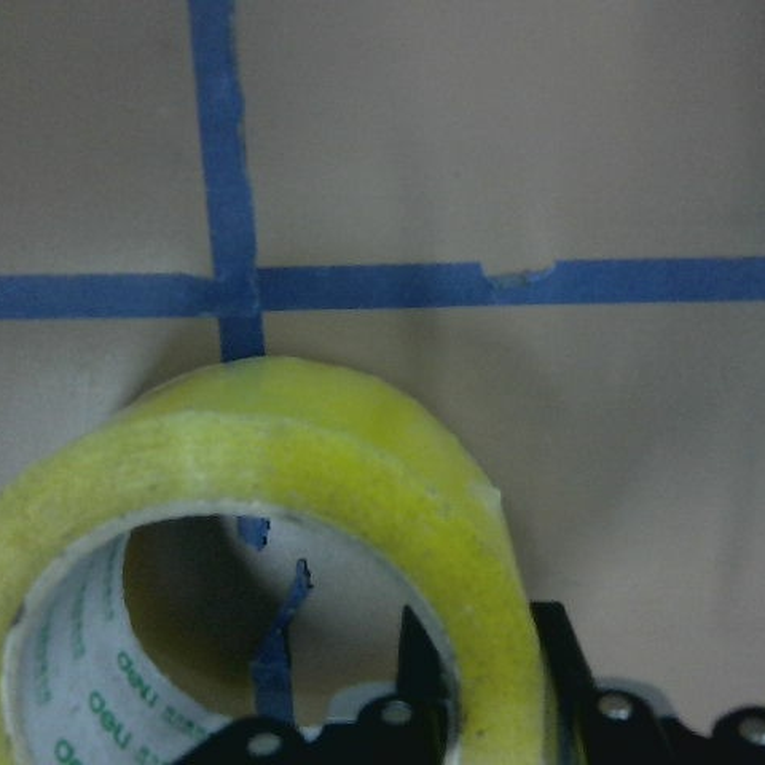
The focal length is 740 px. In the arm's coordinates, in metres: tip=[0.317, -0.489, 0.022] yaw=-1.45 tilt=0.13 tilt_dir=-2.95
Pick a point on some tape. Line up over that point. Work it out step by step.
Tape: pixel (305, 445)
Spot straight below the gripper: (482, 651)
Offset right in the image ≈ -0.030 m
Offset up in the image ≈ 0.057 m
Image right, in the arm's axes = (cos(yaw), sin(yaw)) = (cos(-1.45), sin(-1.45)) = (0.121, -0.993)
Image up, in the arm's axes = (-sin(yaw), cos(yaw)) = (0.993, 0.121)
Move = offset right * image right + offset up * image up = -0.030 * (0.121, -0.993) + 0.057 * (0.993, 0.121) = (0.053, 0.037) m
Goal = tip + move = (0.317, -0.489) + (0.053, 0.037) = (0.370, -0.452) m
Length of the move = sqrt(0.053^2 + 0.037^2) = 0.065 m
Lined up already (within 0.02 m)? 0.065 >= 0.02, so no
